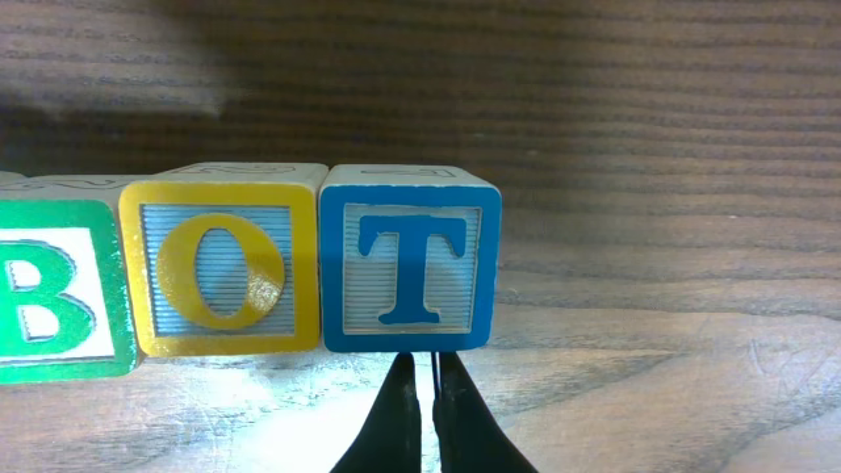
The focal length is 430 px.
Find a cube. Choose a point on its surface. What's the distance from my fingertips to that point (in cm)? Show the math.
Where the fingertips would meet: pixel (415, 391), depth ≈ 9.5 cm
Cube: pixel (408, 216), depth ≈ 6.9 cm
Ahead = object depth - fingertip depth = 6.9 - 9.5 = -2.6 cm
Right of the fingertips ≈ -0.1 cm
Down from the fingertips ≈ -3.8 cm
Straight-line distance = √(ahead² + right² + down²) = √((-2.6)² + (-0.1)² + (-3.8)²) = 4.6 cm
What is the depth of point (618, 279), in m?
0.11
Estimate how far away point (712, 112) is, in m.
0.10
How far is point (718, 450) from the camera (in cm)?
13.2
